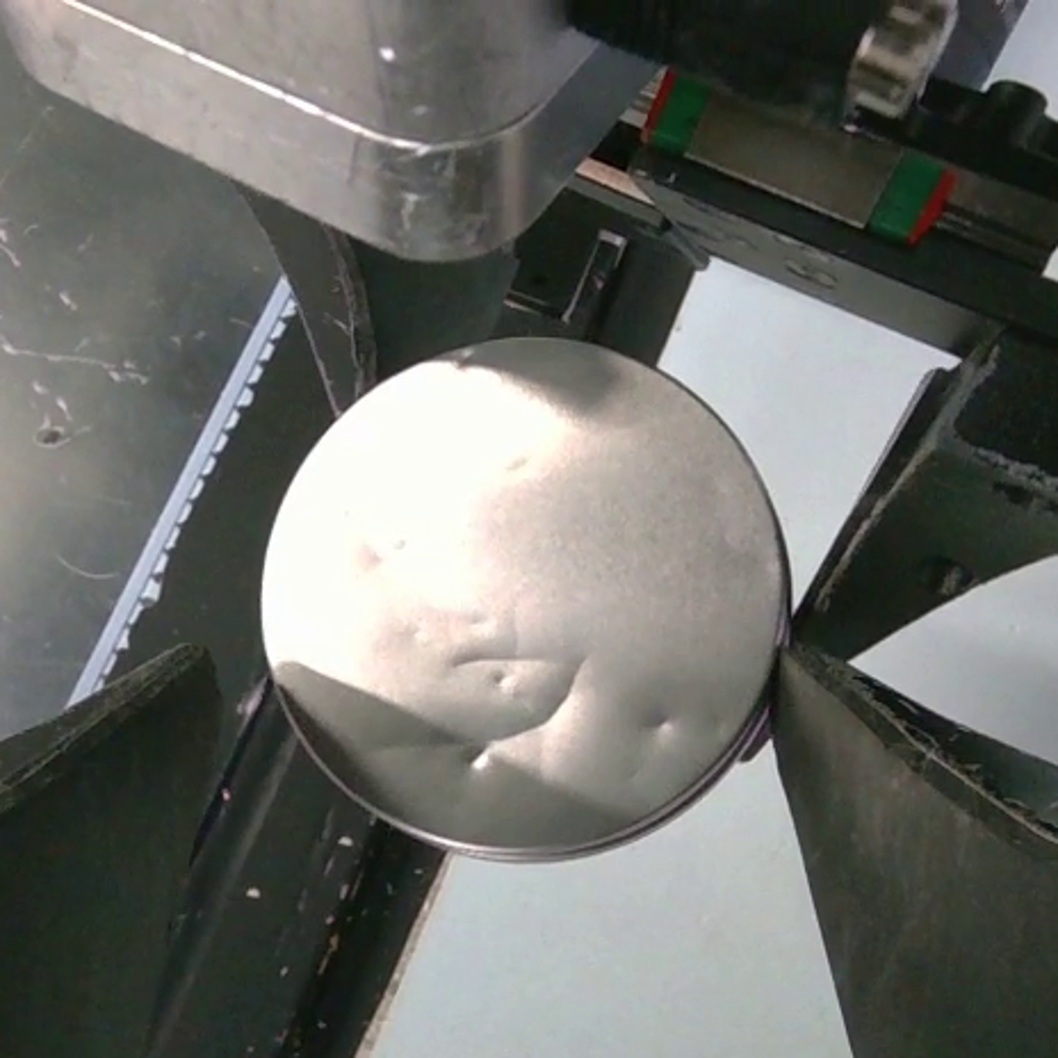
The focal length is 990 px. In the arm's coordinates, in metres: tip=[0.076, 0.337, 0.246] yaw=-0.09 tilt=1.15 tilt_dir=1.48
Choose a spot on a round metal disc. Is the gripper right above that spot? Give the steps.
Round metal disc: at (525, 591)
Spot straight below the gripper: (489, 666)
Offset right in the picture ≈ 0.005 m
Offset up in the picture ≈ 0.011 m
Picture right, in the arm's axes = (cos(yaw), sin(yaw)) = (cos(-0.09), sin(-0.09)) = (0.996, -0.090)
Picture up, in the arm's axes = (-sin(yaw), cos(yaw)) = (0.090, 0.996)
Move = offset right * picture right + offset up * picture up = 0.005 * (0.996, -0.090) + 0.011 * (0.090, 0.996) = (0.006, 0.011) m
New position = tip + move = (0.076, 0.337) + (0.006, 0.011) = (0.082, 0.348) m
Length of the move = sqrt(0.006^2 + 0.011^2) = 0.013 m
Lined up (within 0.02 m)? 0.013 < 0.02, so yes
